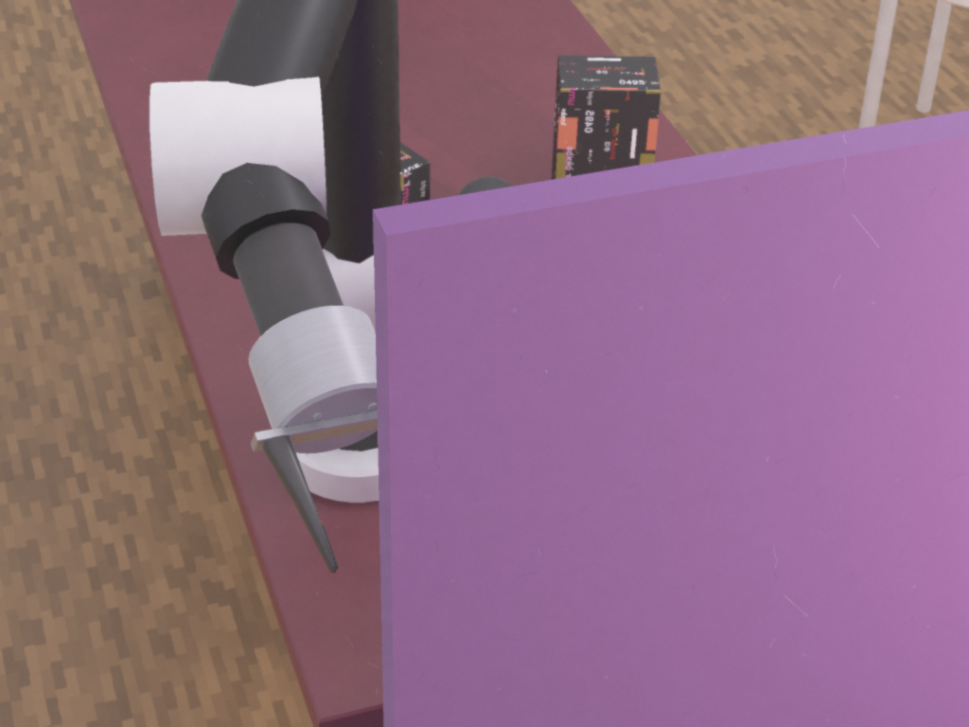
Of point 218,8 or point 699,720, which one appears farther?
point 218,8

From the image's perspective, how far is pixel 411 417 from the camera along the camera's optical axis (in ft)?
2.560

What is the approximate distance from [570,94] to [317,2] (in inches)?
22.15

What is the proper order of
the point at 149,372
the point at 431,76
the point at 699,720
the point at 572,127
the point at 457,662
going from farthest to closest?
the point at 149,372 → the point at 431,76 → the point at 572,127 → the point at 699,720 → the point at 457,662

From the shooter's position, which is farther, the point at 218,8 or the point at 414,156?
the point at 218,8

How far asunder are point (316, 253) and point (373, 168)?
21.5 cm

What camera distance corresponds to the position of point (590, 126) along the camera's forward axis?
1.663 meters

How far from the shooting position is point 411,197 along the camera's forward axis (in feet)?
5.573

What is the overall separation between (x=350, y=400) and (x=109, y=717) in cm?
141.6

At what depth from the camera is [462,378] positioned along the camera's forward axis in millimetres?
776

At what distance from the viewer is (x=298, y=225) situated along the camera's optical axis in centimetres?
106.0

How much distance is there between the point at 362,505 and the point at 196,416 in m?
1.406

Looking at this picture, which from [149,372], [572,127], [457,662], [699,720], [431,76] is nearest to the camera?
[457,662]

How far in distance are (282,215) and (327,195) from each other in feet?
0.717

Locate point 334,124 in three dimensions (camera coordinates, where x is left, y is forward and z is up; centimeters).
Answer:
(10.5, 123.4, 16.7)

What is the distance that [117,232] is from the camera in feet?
10.383

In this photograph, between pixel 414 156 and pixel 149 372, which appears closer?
pixel 414 156

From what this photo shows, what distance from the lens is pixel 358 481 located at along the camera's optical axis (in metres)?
1.392

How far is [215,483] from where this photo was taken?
8.683 ft

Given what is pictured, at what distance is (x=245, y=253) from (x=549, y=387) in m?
0.319

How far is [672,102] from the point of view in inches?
140.66

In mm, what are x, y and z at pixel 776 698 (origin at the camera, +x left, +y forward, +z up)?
(-165, 999, -190)

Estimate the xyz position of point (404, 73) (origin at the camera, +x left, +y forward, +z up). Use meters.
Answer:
(0.089, 1.963, 0.323)
